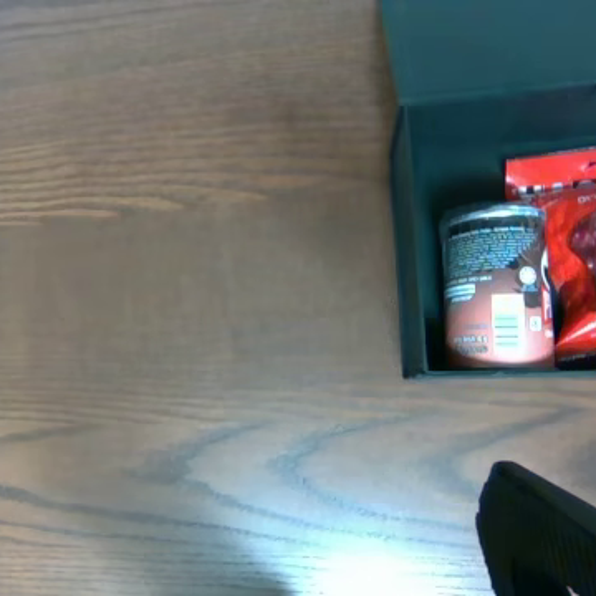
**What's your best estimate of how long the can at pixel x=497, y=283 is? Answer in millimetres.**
102 millimetres.

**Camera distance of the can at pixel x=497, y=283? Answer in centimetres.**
33.2 centimetres.

